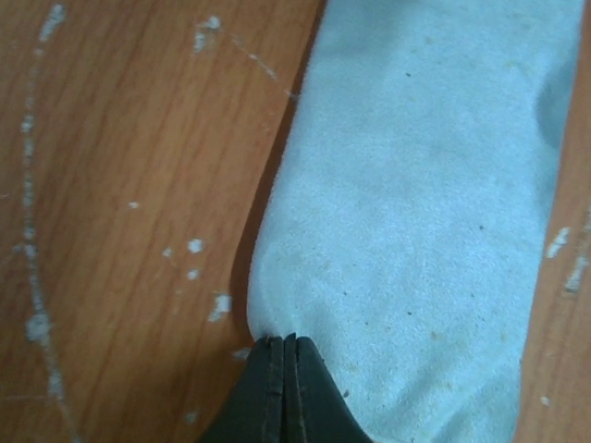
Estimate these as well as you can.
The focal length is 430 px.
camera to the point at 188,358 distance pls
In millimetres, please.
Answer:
96 mm
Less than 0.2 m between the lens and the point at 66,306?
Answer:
yes
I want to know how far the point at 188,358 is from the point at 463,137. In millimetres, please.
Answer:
87 mm
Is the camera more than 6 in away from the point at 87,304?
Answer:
no
